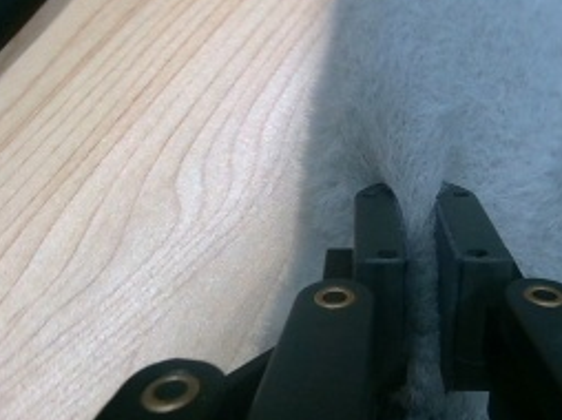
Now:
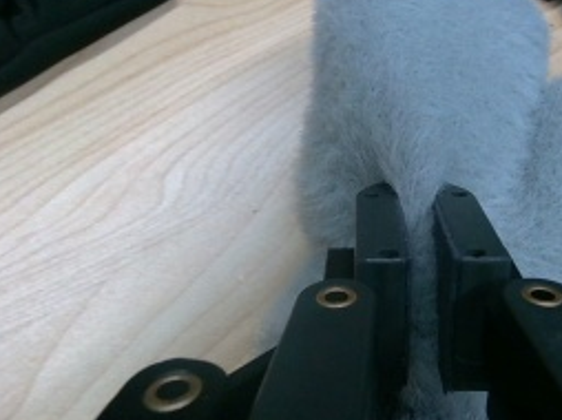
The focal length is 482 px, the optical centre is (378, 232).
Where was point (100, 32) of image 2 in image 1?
[31, 0]
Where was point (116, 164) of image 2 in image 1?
[106, 181]
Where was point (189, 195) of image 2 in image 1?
[215, 198]
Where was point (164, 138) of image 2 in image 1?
[160, 126]
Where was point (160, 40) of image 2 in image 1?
out of view
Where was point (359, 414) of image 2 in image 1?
on the gripper
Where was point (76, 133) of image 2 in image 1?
[42, 152]
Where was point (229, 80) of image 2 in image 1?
[223, 20]
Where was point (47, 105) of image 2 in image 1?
out of view
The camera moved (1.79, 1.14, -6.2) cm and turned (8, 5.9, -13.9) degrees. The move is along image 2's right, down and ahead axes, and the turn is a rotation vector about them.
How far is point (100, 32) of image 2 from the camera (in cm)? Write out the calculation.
Match in image 1: (31, 0)
Lens distortion: small
Without the rotation = (31, 0) rotated by (-8, -5.9, 13.9) degrees = (39, -17)
Shift in x = 39 - 100 = -61 px
Pixels from centre = 39 - 378 = -339 px
Depth = (focal length × move right - pixels from centre × move ahead) / shift = (482 × 1.79 - (-339) × (-6.2)) / (-61) = (862.78 - 2101.8) / (-61) = -1239.02 / (-61) = 20.3 cm
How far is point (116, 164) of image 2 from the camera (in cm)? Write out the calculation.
Match in image 1: (106, 181)
Lens distortion: small
Without the rotation = (106, 181) rotated by (-8, -5.9, 13.9) degrees = (55, 174)
Shift in x = 55 - 116 = -61 px
Pixels from centre = 55 - 378 = -323 px
Depth = (focal length × move right - pixels from centre × move ahead) / shift = (482 × 1.79 - (-323) × (-6.2)) / (-61) = (862.78 - 2002.6) / (-61) = -1139.82 / (-61) = 18.7 cm
